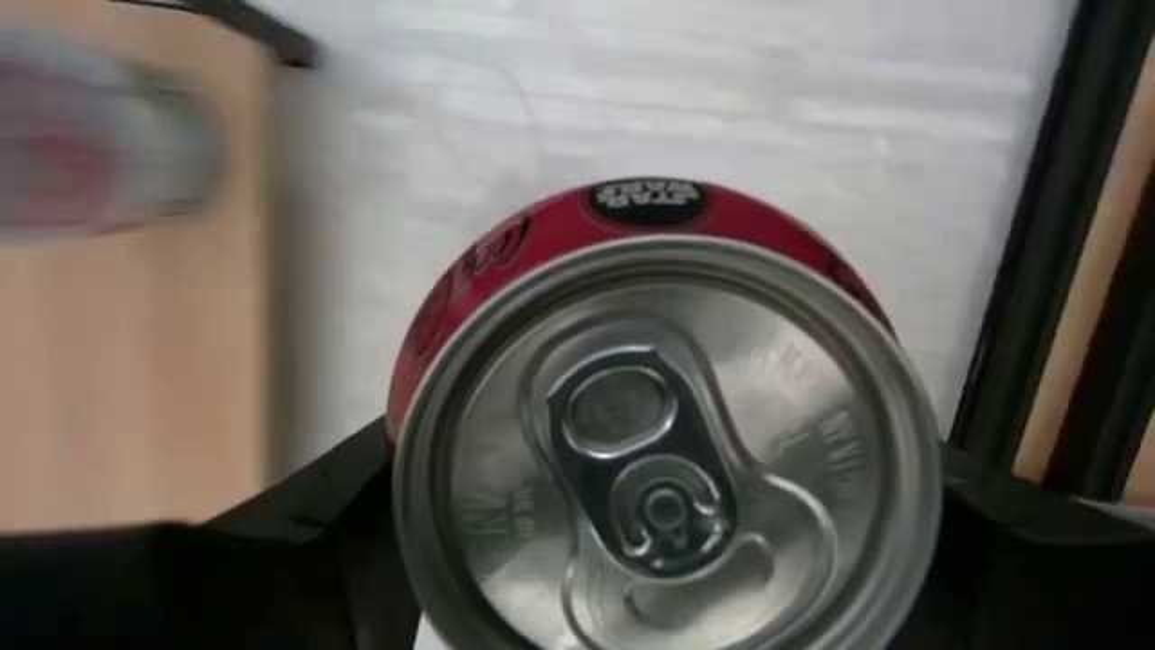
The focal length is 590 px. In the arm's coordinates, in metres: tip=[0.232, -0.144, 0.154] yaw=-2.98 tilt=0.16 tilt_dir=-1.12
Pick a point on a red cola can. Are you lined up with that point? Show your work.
Red cola can: at (668, 434)
Going straight down, the gripper lands at: (633, 425)
Error right in the image ≈ 0.001 m
Error up in the image ≈ 0.015 m
Image right, in the arm's axes = (cos(yaw), sin(yaw)) = (cos(-2.98), sin(-2.98)) = (-0.987, -0.161)
Image up, in the arm's axes = (-sin(yaw), cos(yaw)) = (0.161, -0.987)
Move = error right × image right + error up × image up = 0.001 × (-0.987, -0.161) + 0.015 × (0.161, -0.987) = (0.001, -0.015) m
Goal = tip + move = (0.232, -0.144) + (0.001, -0.015) = (0.233, -0.159) m
Length of the move = √(0.001² + (-0.015)²) = 0.015 m
Lined up (within 0.02 m)? 0.015 < 0.02, so yes
